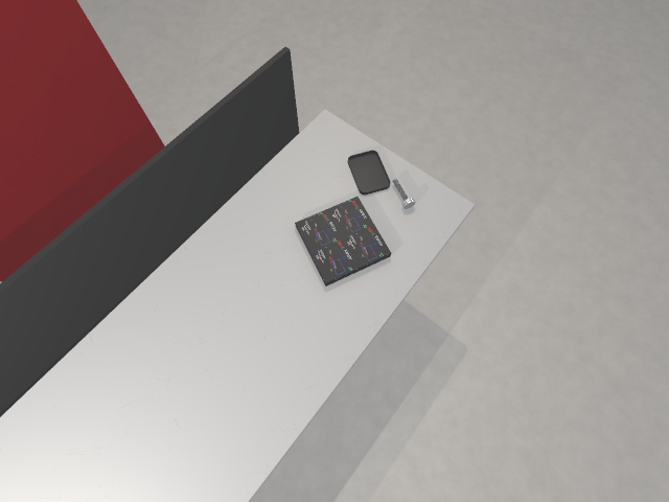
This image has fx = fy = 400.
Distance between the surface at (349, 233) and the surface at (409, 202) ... 204 millimeters
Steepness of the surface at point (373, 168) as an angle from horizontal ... 0 deg
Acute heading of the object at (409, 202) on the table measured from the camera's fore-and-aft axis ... 25 deg
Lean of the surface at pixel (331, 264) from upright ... 90 deg
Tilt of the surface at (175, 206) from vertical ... 0 deg
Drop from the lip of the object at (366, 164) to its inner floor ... 12 millimeters
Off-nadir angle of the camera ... 23 deg
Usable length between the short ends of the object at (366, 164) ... 141 millimeters
